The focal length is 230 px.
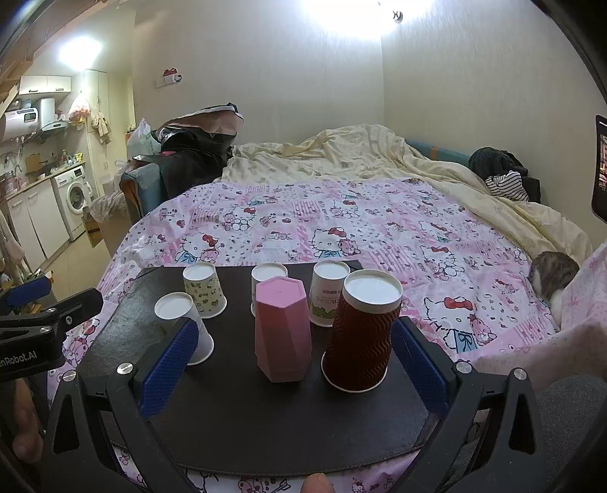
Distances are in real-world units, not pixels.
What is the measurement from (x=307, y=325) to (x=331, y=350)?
0.046m

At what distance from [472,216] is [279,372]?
0.813 metres

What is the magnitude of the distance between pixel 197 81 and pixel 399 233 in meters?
1.798

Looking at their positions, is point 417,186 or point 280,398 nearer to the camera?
point 280,398

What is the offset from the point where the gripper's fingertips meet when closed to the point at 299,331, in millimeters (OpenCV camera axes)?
(4, 42, 93)

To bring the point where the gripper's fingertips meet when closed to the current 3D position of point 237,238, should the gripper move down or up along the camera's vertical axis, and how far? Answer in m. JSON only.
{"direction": "up", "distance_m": 0.072}

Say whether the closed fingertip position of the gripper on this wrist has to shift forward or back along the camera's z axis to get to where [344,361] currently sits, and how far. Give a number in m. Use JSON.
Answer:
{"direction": "forward", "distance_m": 0.097}

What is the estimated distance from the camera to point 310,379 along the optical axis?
0.849 ft

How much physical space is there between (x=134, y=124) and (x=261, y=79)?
2.686 meters

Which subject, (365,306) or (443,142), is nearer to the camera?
(365,306)

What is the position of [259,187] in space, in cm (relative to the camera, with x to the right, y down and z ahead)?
(-15.4, -29.1, 102.5)

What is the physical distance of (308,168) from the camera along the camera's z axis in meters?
1.269

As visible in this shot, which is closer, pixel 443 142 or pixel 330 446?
pixel 330 446

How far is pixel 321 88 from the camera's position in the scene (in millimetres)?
1504

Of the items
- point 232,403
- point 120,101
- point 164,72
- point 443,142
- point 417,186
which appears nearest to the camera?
point 232,403

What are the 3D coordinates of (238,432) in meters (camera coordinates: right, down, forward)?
(-0.059, 0.196, 0.192)

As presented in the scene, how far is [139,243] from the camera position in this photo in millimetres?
550

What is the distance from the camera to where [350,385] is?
0.763 ft

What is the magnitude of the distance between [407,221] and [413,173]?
0.684 meters

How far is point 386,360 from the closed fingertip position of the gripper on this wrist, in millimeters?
166

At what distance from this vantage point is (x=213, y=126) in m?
1.190

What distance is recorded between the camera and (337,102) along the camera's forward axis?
1.569 m

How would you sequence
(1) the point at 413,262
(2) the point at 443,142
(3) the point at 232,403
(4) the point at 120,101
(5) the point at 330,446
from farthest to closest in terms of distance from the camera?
(4) the point at 120,101, (2) the point at 443,142, (1) the point at 413,262, (3) the point at 232,403, (5) the point at 330,446

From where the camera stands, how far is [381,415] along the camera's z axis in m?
0.204

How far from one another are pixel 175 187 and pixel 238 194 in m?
0.264

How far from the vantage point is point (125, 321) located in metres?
0.322

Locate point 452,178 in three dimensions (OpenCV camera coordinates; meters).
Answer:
(0.709, -0.331, 0.830)
